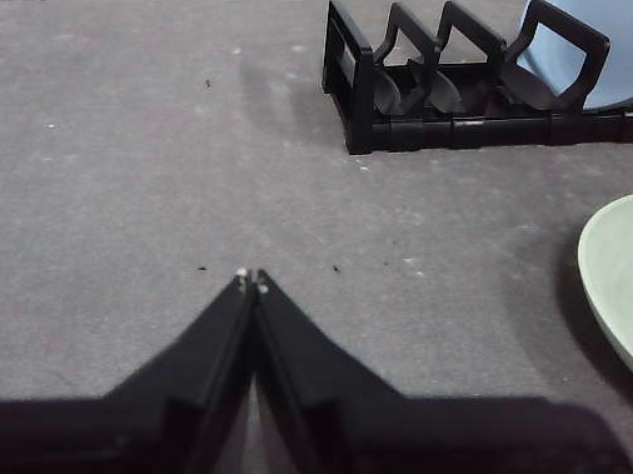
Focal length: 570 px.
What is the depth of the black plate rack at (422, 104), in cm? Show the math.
Physical span ~ 20.3 cm
Edges: (323, 77), (599, 74)
Span in pixels = sqrt((599 - 323)**2 + (77 - 74)**2) = 276 px
Distance = focal length * physical span / span in pixels = 570 * 20.3 / 276 = 41.9 cm
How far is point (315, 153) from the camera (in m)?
0.41
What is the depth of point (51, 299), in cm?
28.8
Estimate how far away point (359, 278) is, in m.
0.30
